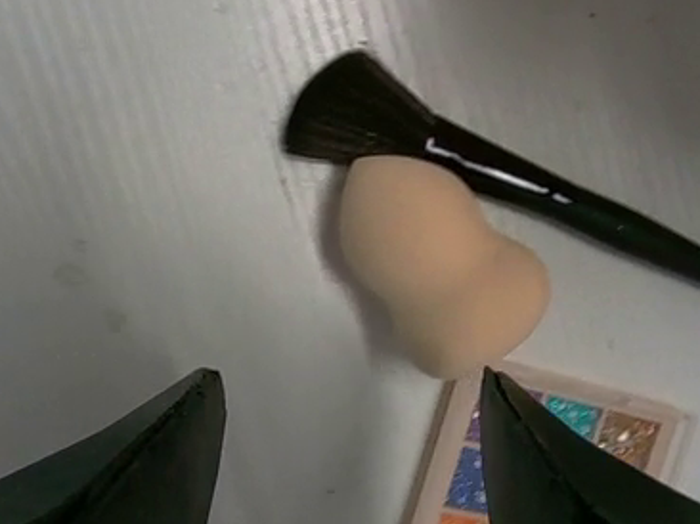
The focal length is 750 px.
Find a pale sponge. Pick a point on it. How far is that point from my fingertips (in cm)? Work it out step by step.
Where the fingertips would meet: at (349, 389), depth ≈ 14.9 cm
Pale sponge: at (463, 293), depth ≈ 16.8 cm
Forward = object depth - fingertip depth = 16.8 - 14.9 = 1.9 cm
Right of the fingertips ≈ 2.5 cm
Down from the fingertips ≈ -1.9 cm
Straight-line distance = sqrt(forward^2 + right^2 + down^2) = sqrt(1.9^2 + 2.5^2 + (-1.9)^2) = 3.7 cm
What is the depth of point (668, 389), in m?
0.218
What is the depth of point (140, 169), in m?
0.179
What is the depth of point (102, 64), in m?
0.173
